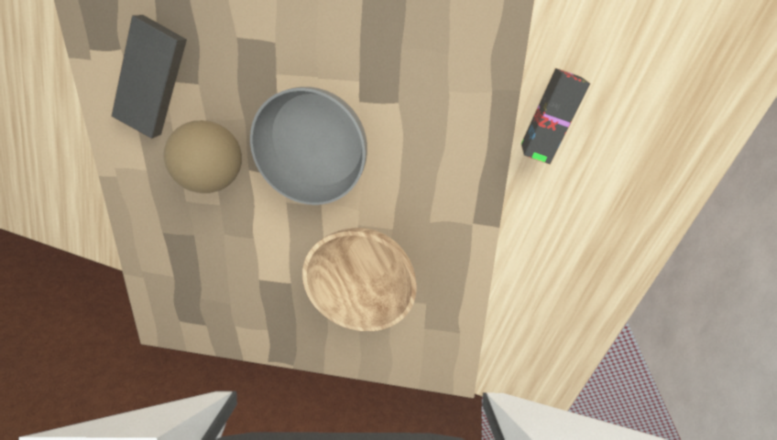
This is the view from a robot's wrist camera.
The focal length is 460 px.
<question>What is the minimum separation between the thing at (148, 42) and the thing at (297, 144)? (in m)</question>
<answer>0.091</answer>
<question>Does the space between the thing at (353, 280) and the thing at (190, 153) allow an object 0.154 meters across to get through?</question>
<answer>no</answer>
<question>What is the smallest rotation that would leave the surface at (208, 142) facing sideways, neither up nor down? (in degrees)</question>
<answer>34</answer>
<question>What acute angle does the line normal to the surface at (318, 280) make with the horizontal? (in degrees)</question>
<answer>22</answer>
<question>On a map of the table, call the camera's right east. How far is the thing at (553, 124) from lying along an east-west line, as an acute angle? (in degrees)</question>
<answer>73</answer>
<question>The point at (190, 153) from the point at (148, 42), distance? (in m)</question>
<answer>0.109</answer>
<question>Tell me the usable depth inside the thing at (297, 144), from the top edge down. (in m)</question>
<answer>0.027</answer>
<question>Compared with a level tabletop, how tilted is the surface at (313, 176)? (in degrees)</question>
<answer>0</answer>
